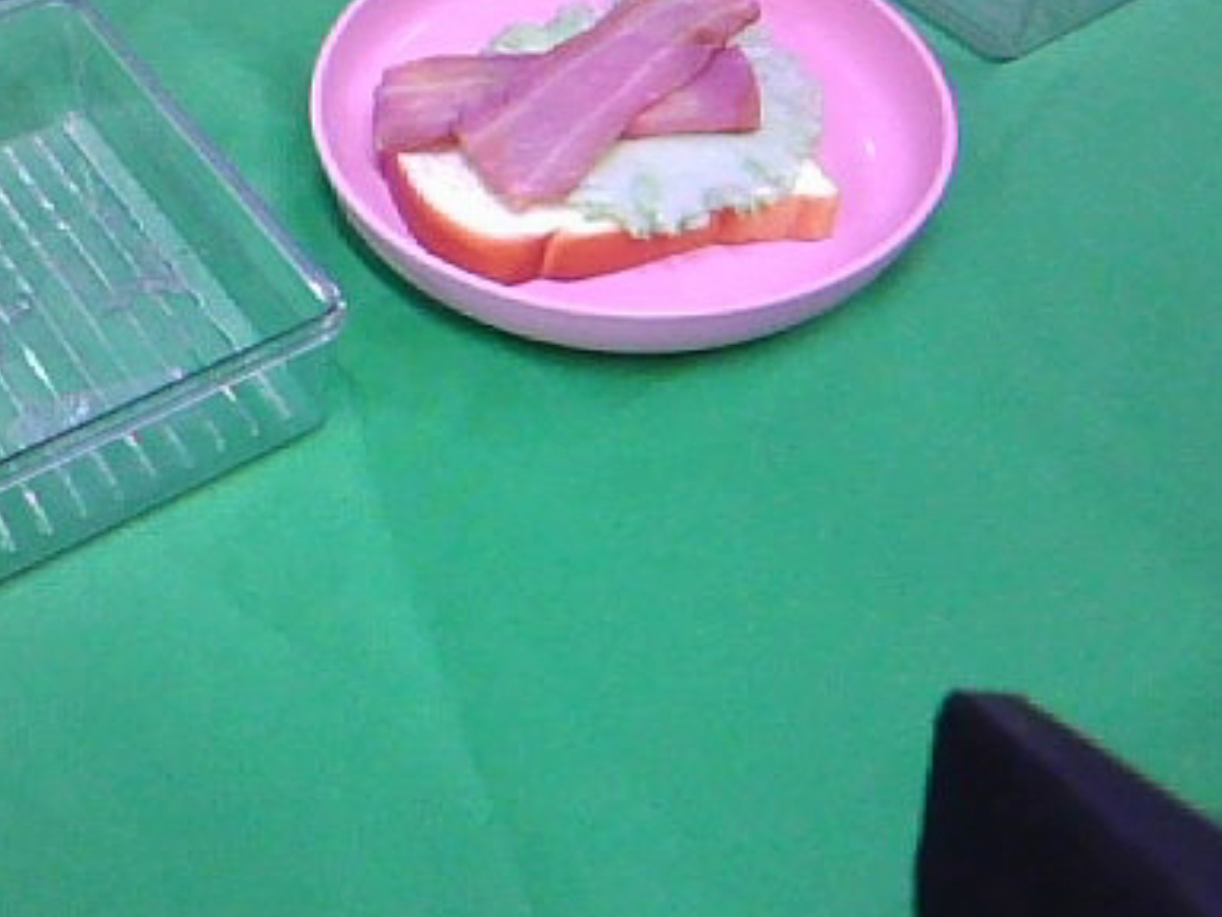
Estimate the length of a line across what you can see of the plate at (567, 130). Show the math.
Actual size ≈ 20.9 cm
Endpoints: (313, 130), (956, 130)
Size in pixels = 956 - 313 = 643 px
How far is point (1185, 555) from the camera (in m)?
0.436
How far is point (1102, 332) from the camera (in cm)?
49.2
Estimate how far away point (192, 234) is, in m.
0.513
